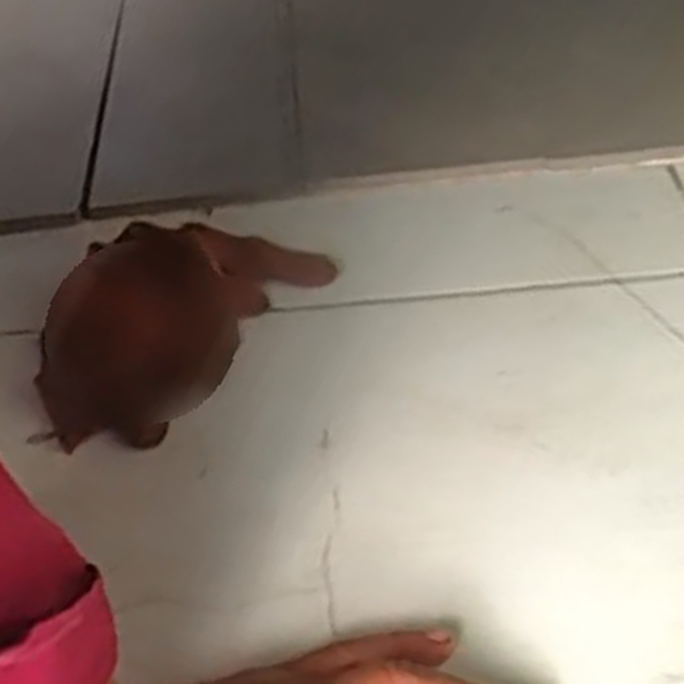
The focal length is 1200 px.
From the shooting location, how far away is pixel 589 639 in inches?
17.15

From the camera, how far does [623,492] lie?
49.5 cm

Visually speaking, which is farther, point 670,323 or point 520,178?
point 520,178

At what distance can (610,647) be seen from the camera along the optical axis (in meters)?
0.43

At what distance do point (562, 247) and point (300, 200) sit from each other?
0.15 meters

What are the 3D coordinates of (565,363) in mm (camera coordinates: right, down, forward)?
(102, 10, 560)

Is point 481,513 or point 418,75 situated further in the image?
point 418,75

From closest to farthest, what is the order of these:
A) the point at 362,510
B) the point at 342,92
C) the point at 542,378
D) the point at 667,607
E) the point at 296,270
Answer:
1. the point at 667,607
2. the point at 362,510
3. the point at 542,378
4. the point at 296,270
5. the point at 342,92

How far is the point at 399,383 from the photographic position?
55.9 centimetres

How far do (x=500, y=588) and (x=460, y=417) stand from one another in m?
0.10

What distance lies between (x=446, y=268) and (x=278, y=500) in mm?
175

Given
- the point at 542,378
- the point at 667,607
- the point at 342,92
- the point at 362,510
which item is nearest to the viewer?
the point at 667,607

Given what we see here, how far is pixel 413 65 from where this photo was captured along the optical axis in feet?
2.74

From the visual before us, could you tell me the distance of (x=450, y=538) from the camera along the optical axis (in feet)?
1.58

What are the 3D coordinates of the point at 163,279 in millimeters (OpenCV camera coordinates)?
(-85, -30, 569)

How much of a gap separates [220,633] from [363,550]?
0.07m

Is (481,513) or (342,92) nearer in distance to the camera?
(481,513)

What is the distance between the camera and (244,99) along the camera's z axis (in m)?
0.81

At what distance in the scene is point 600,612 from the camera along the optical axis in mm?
445

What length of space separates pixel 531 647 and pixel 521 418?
0.13 meters

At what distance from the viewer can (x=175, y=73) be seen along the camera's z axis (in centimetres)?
84.9

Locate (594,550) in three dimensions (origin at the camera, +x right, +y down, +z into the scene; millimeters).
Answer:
(97, 81, 470)
